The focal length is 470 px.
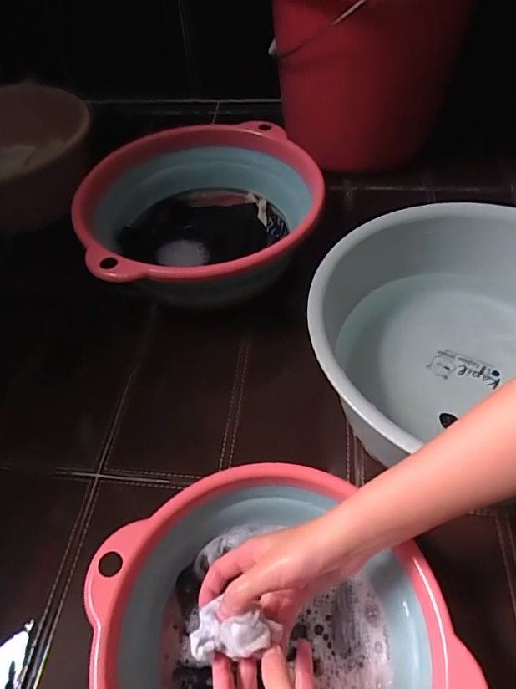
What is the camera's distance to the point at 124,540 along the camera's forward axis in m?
0.401

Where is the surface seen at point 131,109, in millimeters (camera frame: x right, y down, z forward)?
(-312, -578, 1151)

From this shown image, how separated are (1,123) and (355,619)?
1.027 meters

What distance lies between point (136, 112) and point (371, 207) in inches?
25.98

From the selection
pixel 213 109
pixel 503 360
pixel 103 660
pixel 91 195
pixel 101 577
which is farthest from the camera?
pixel 213 109

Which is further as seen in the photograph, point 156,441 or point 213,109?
point 213,109

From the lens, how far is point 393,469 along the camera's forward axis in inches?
13.70

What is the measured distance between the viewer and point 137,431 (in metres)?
0.744

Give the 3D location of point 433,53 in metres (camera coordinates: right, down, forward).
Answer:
(0.324, -0.534, 0.860)

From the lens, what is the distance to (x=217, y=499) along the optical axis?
1.469 ft

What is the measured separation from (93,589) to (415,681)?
0.264 m

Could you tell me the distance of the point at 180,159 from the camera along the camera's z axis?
804mm

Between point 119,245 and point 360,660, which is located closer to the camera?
point 360,660

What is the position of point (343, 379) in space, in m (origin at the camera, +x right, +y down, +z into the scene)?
(0.083, 0.034, 0.453)

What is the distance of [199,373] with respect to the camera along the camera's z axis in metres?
0.750

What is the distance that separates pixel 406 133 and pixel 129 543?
1.107 meters

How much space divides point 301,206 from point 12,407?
572 mm

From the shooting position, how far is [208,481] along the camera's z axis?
0.438 m

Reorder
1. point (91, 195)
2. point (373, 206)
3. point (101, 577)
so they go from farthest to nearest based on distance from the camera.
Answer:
point (373, 206), point (91, 195), point (101, 577)

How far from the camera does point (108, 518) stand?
535 mm

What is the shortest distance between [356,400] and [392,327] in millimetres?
222

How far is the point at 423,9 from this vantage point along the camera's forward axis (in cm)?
70.3

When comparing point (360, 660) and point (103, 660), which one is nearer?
point (103, 660)
